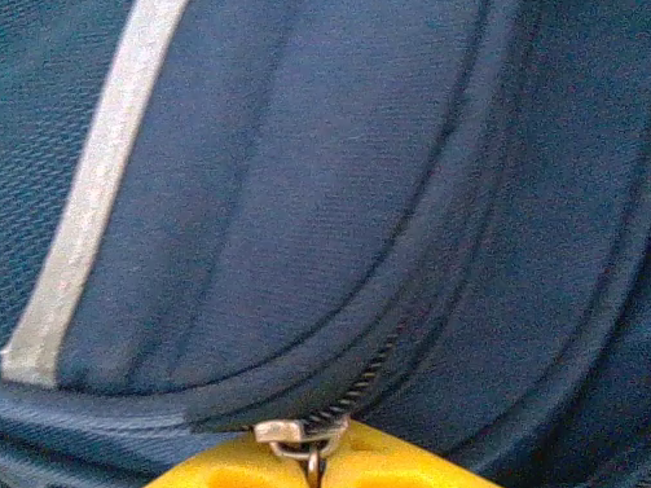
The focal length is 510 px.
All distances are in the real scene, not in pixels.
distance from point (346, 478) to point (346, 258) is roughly 3.6 cm
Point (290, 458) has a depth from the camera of 7.4 cm.
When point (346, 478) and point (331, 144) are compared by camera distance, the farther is point (331, 144).
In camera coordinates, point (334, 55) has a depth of 9.4 cm.
